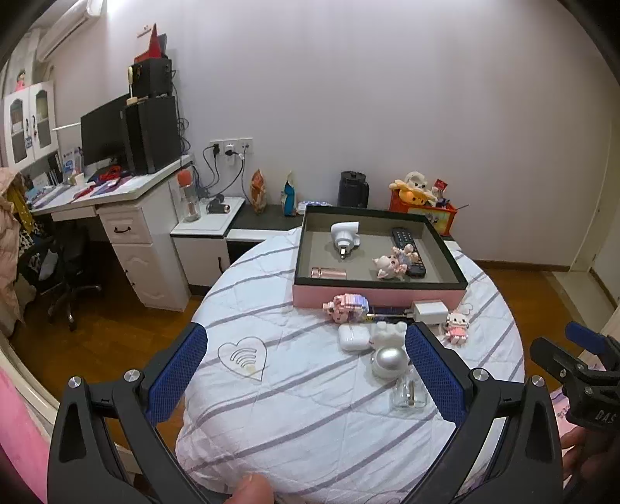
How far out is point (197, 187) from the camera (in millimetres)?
1270

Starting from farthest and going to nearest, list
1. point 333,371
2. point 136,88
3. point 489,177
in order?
point 489,177, point 136,88, point 333,371

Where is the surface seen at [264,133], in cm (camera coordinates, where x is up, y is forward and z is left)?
(63.5, 112.9, 20.7)

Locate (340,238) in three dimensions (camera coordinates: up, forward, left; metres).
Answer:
(0.032, 0.450, -0.069)

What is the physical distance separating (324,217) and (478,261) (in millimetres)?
1675

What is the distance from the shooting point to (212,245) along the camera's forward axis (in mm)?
1083

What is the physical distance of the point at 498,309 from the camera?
1.104 feet

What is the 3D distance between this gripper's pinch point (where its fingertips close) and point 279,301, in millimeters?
244

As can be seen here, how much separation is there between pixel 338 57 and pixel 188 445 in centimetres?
140.7

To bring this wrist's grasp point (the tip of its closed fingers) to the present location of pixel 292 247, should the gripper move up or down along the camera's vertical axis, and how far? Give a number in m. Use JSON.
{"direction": "up", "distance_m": 0.051}

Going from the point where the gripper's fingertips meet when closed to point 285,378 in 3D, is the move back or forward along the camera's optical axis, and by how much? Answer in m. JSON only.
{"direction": "forward", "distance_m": 0.133}

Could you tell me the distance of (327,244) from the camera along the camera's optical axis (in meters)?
0.49

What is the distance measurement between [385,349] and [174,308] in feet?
4.12

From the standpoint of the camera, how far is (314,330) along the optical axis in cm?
32.6

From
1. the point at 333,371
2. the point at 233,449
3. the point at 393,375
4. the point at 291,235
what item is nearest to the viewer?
the point at 233,449

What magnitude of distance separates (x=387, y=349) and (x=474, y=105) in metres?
1.45

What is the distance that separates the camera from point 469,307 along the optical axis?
35.0cm

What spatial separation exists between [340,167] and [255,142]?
1.567ft

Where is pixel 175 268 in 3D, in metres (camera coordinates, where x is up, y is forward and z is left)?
(-0.073, 1.127, 0.678)

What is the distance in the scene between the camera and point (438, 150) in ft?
3.60

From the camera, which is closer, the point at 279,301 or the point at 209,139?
the point at 279,301

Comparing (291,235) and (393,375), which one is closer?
(393,375)

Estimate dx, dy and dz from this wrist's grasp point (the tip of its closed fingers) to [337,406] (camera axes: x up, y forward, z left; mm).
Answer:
(-141, 104, -39)

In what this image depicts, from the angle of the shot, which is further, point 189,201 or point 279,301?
point 189,201

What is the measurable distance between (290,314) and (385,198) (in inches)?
45.46

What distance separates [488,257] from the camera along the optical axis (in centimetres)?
150.3

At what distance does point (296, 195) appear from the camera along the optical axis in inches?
52.22
